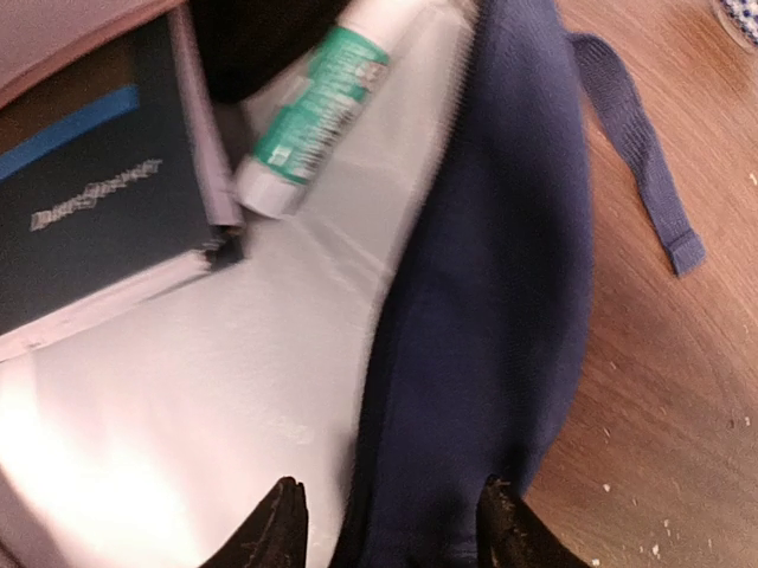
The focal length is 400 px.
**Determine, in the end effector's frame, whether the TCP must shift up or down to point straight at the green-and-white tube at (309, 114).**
up

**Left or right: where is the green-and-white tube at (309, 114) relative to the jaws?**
left

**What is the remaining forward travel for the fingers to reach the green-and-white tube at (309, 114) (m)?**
0.068 m

